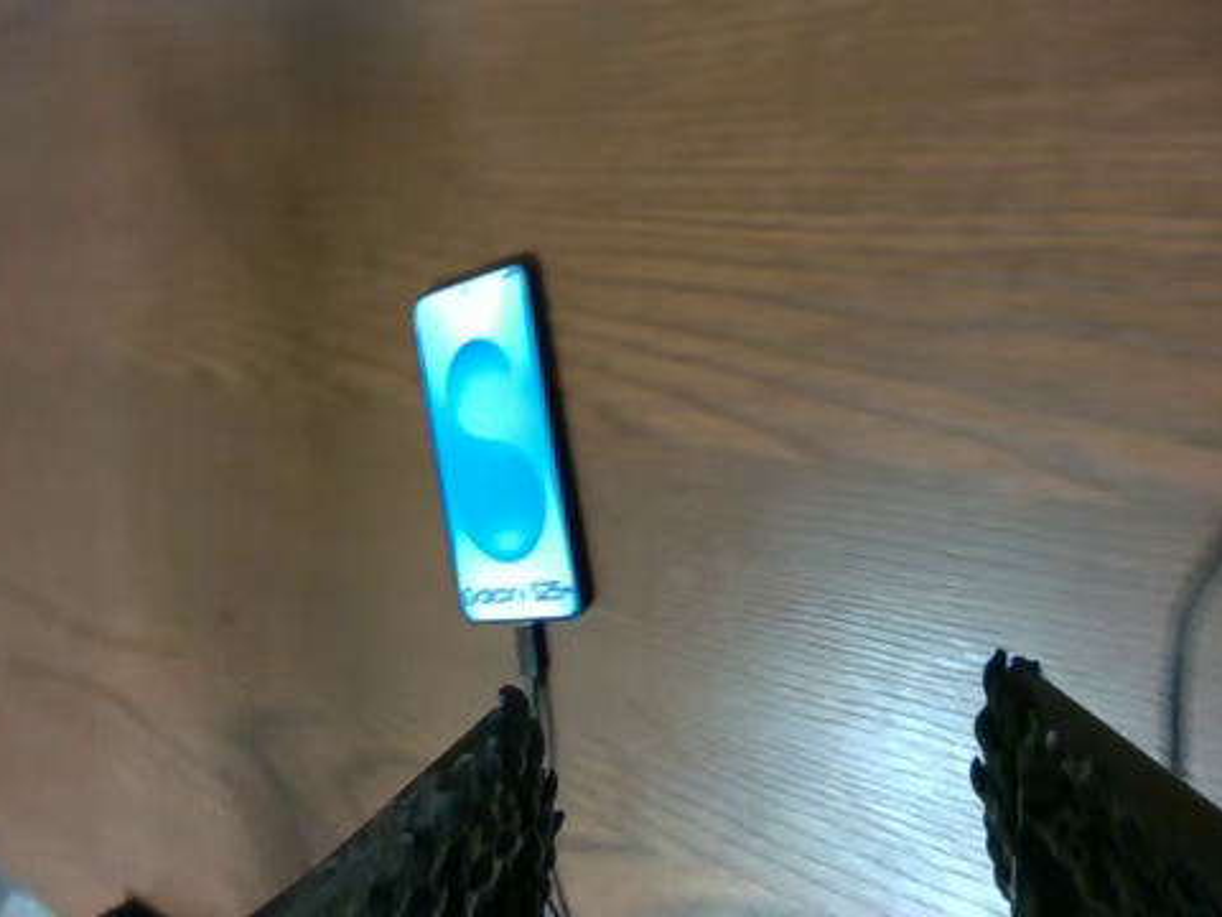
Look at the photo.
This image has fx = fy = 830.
Tell me the distance from the camera to the phone at pixel (479, 314). Give it in centimetres.
36.7 centimeters
Along its longest axis, how long is the phone at pixel (479, 314)? Give it in centimetres.
15.7 centimeters
